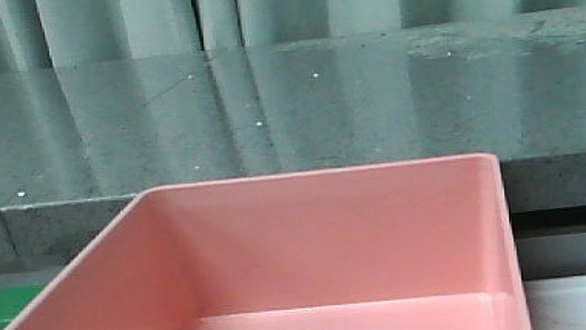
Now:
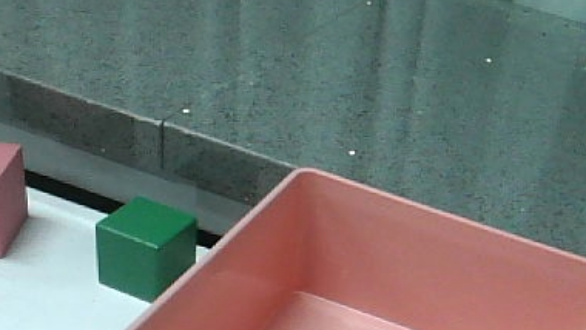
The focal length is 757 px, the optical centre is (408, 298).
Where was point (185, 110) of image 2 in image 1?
[23, 193]
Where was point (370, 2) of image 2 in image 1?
[192, 75]
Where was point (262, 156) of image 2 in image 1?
[106, 198]
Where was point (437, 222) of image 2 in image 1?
[295, 184]
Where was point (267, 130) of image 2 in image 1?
[109, 182]
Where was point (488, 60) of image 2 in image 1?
[316, 76]
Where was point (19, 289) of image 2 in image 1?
out of view
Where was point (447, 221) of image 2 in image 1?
[304, 177]
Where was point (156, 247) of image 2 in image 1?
hidden
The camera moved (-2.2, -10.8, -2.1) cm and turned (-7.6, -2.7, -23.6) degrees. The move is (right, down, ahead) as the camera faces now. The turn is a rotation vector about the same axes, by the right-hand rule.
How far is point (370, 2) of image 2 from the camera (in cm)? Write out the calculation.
Match in image 1: (192, 75)
Lens distortion: small
With the camera's turn undone = (192, 75) rotated by (7.6, 2.7, 23.6) degrees = (351, -99)
Parallax in y = -99 - 2 = -101 px
Pixels from centre = -99 - 298 = -397 px
Depth = (focal length * move down - pixels from centre * move ahead) / parallax = (757 * (-10.8) - (-397) * (-2.1)) / (-101) = (-8175.6 - 833.7) / (-101) = -9009.3 / (-101) = 89.2 cm
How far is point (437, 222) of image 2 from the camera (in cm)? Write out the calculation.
Match in image 1: (295, 184)
Lens distortion: small
With the camera's turn undone = (295, 184) rotated by (7.6, 2.7, 23.6) degrees = (405, 52)
Parallax in y = 52 - 222 = -170 px
Pixels from centre = 52 - 298 = -246 px
Depth = (focal length * move down - pixels from centre * move ahead) / parallax = (757 * (-10.8) - (-246) * (-2.1)) / (-170) = (-8175.6 - 516.6) / (-170) = -8692.2 / (-170) = 51.1 cm
